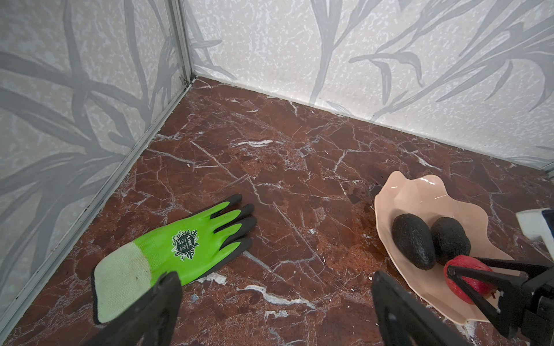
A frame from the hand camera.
Prompt: How far sideways must you move the gripper to be aligned with the green glove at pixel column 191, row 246? (Unit: cm) Tell me briefly.
Response: Around 13.1 cm left.

Prompt: is the red apple left of the jaws
Yes or no?
Response: no

Prompt: How much left-right adjustment before the fingers are lined up with the avocado at pixel column 412, row 238? (Unit: cm) Tell me briefly.
Response: Roughly 24.8 cm right.

Prompt: How much does the wrist need to advance for the fingertips to be even with the red apple? (Unit: cm) Tell me briefly.
Response: Approximately 14.0 cm.

